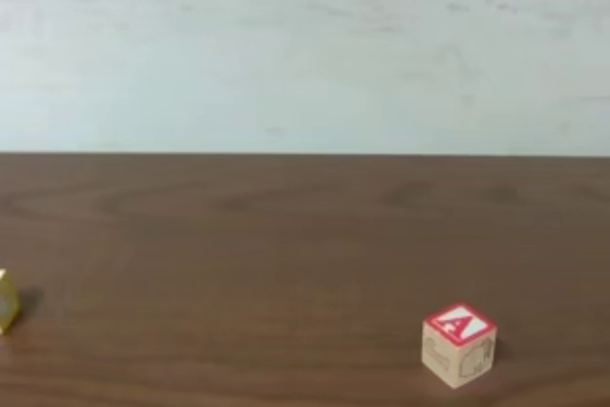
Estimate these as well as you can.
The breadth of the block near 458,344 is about 40 mm.
